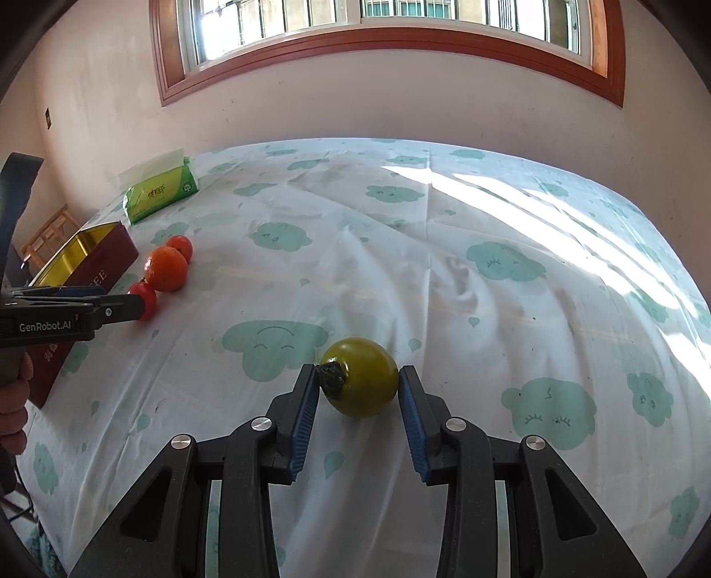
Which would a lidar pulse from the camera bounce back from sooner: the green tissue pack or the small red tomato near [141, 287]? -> the small red tomato
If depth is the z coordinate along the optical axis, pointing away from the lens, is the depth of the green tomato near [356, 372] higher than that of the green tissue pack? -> no
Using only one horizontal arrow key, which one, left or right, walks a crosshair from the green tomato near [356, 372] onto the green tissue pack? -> left
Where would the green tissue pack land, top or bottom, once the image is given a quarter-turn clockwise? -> top
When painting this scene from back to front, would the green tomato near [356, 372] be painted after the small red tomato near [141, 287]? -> yes
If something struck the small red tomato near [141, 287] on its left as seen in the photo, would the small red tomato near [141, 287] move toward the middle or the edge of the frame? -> the middle
